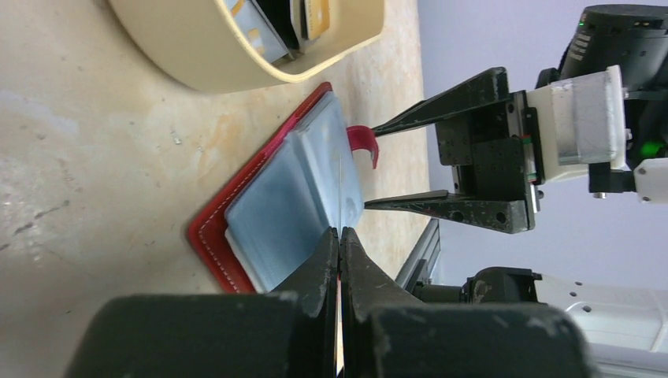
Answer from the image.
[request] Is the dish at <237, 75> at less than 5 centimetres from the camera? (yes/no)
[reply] No
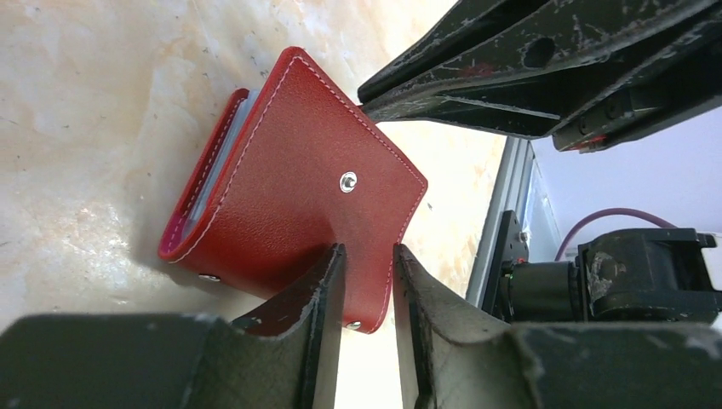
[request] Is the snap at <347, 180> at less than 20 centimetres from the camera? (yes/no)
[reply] Yes
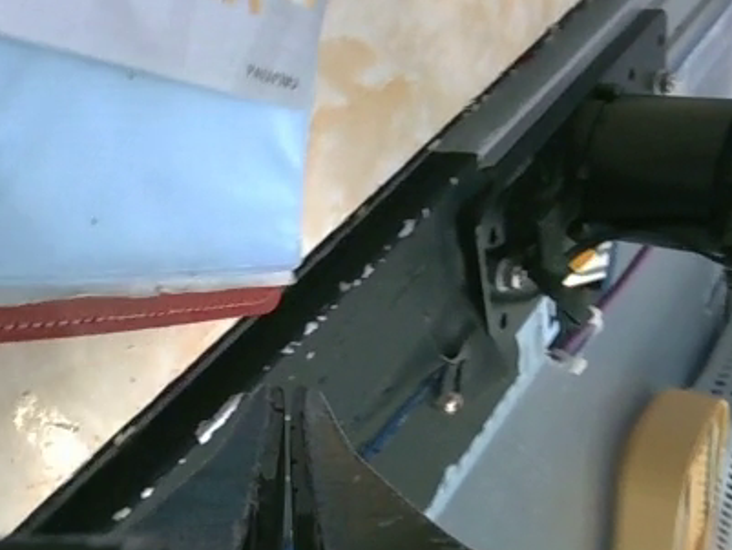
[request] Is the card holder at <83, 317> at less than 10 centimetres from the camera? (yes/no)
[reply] No
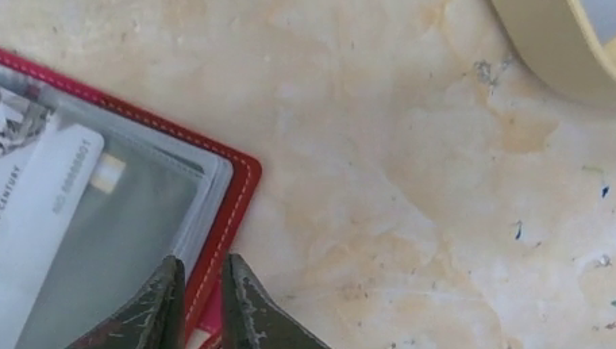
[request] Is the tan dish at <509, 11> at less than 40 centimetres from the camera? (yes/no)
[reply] Yes
